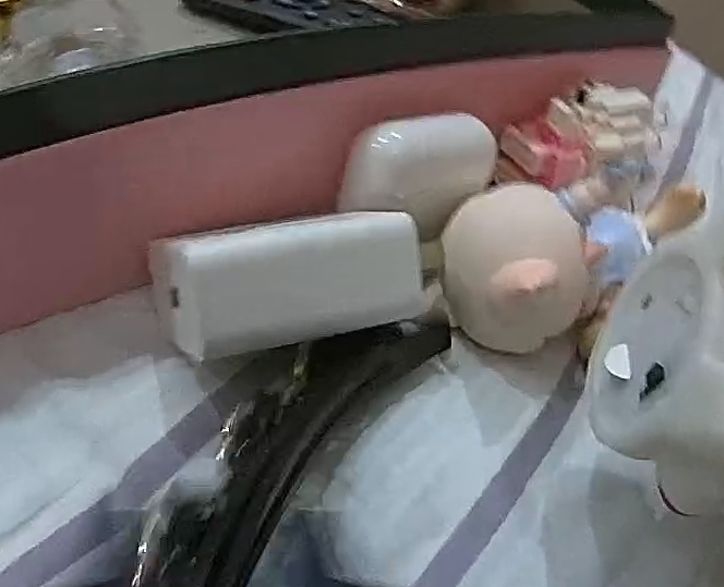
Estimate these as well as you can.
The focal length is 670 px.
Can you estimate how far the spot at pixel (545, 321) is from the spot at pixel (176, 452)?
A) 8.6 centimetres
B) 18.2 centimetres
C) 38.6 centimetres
A)

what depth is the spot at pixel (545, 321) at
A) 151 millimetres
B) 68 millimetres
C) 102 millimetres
A)

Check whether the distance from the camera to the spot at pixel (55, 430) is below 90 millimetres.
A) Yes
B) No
B)

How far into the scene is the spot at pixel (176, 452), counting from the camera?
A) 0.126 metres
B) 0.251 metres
A)

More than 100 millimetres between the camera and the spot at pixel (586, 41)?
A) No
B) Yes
B)

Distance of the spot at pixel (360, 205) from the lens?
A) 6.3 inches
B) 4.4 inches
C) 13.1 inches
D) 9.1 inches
A)

